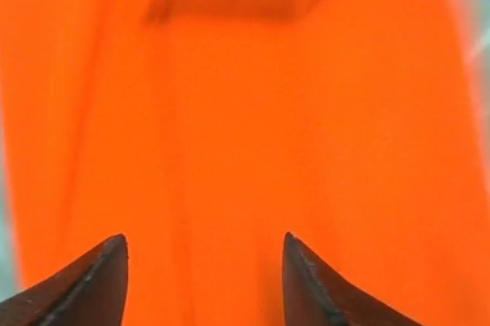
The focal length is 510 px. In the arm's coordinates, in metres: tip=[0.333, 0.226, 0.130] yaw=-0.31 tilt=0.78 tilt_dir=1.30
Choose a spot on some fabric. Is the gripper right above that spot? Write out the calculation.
Fabric: at (232, 71)
Going straight down, the gripper lands at: (221, 200)
Offset right in the image ≈ 0.006 m
Offset up in the image ≈ 0.065 m
Image right, in the arm's axes = (cos(yaw), sin(yaw)) = (cos(-0.31), sin(-0.31)) = (0.952, -0.305)
Image up, in the arm's axes = (-sin(yaw), cos(yaw)) = (0.305, 0.952)
Move = offset right × image right + offset up × image up = 0.006 × (0.952, -0.305) + 0.065 × (0.305, 0.952) = (0.026, 0.060) m
New position = tip + move = (0.333, 0.226) + (0.026, 0.060) = (0.359, 0.286) m
Length of the move = √(0.026² + 0.060²) = 0.065 m
Lined up (within 0.02 m)? 0.065 ≥ 0.02, so no
